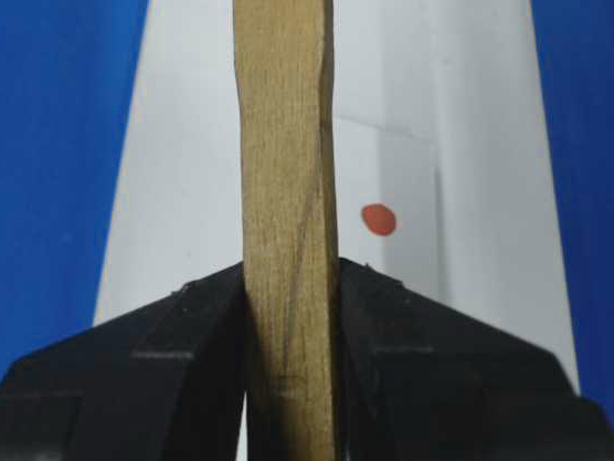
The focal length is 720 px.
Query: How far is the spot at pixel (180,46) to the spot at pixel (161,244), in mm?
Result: Roughly 100 millimeters.
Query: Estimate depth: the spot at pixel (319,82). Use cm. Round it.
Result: The spot at pixel (319,82) sits about 13 centimeters away.
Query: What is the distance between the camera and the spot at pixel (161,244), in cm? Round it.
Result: 29 centimeters, roughly.
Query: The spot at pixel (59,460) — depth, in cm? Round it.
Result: 7 centimeters, roughly.
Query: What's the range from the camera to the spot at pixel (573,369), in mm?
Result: The spot at pixel (573,369) sits about 333 millimeters away.
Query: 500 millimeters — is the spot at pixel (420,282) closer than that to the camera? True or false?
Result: true
